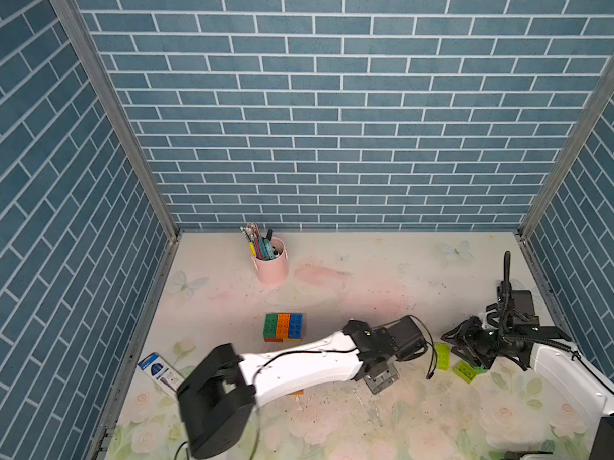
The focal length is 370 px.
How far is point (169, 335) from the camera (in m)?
0.99
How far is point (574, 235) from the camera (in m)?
1.03
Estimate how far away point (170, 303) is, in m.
1.06
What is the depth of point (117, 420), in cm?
85.2
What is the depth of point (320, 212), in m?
1.22
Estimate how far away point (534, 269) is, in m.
1.21
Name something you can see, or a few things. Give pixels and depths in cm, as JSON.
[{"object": "pink pen cup", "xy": [270, 257], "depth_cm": 104.1}]
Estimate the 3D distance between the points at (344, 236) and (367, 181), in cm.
20.1
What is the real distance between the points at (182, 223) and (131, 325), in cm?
37.8
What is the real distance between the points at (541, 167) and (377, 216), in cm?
50.4
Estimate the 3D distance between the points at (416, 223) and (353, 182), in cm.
28.0
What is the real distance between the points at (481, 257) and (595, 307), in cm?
33.6
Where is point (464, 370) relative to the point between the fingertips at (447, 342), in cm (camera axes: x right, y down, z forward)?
5.3, 7.5, 3.1
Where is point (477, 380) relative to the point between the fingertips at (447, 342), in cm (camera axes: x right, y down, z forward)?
8.4, 10.0, 3.3
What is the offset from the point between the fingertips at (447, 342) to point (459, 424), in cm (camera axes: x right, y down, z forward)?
2.0, 18.1, -2.9
